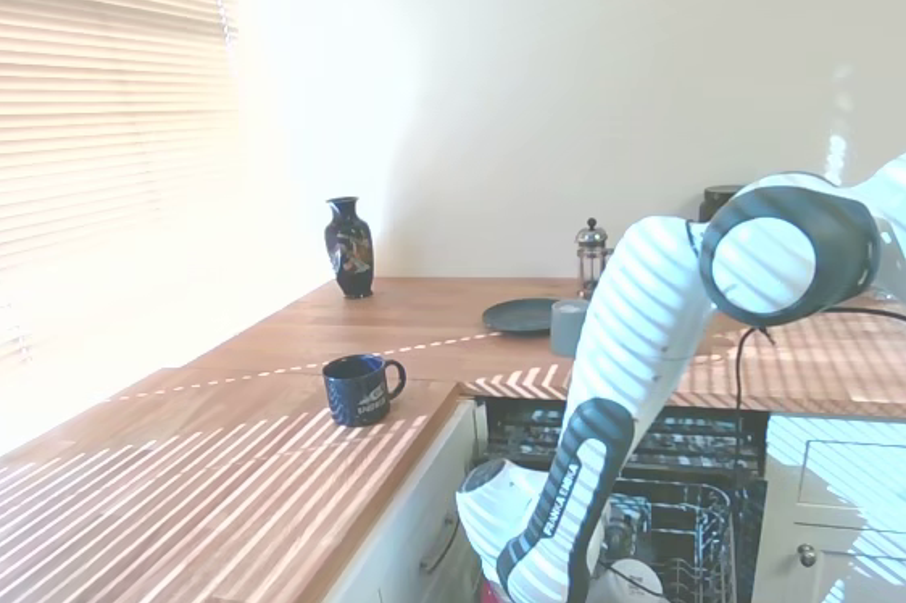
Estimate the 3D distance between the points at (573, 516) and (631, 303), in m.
0.214
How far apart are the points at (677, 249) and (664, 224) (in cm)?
2.9
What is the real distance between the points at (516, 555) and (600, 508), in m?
0.105
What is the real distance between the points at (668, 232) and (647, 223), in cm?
2.7
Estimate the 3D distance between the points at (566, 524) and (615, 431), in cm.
11.0
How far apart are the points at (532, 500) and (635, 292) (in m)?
0.288
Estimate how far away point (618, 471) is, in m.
0.605
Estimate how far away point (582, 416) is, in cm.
60.2
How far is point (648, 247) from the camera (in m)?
0.570
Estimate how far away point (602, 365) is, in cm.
60.9
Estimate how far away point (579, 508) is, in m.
0.621
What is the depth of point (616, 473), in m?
0.605
